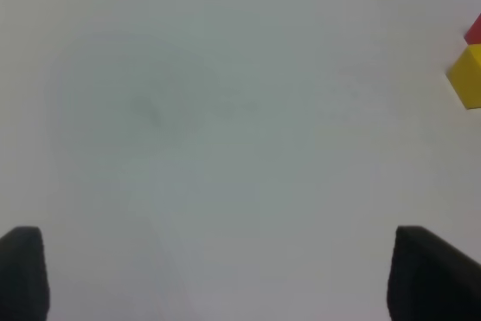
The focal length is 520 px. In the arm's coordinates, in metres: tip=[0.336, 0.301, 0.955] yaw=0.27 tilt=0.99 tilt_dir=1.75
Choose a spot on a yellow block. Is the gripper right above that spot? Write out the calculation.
Yellow block: at (464, 74)
Spot straight below the gripper: below the picture
Error right in the picture: about 0.237 m
Error up in the picture: about 0.225 m
Picture right, in the arm's axes = (cos(yaw), sin(yaw)) = (cos(0.27), sin(0.27)) = (0.964, 0.267)
Picture up, in the arm's axes = (-sin(yaw), cos(yaw)) = (-0.267, 0.964)
Move = error right * picture right + error up * picture up = 0.237 * (0.964, 0.267) + 0.225 * (-0.267, 0.964) = (0.168, 0.280) m
Target = tip + move = (0.336, 0.301) + (0.168, 0.280) = (0.504, 0.581) m
Distance to move = sqrt(0.168^2 + 0.280^2) = 0.327 m
Lined up (within 0.02 m)? 0.327 >= 0.02, so no
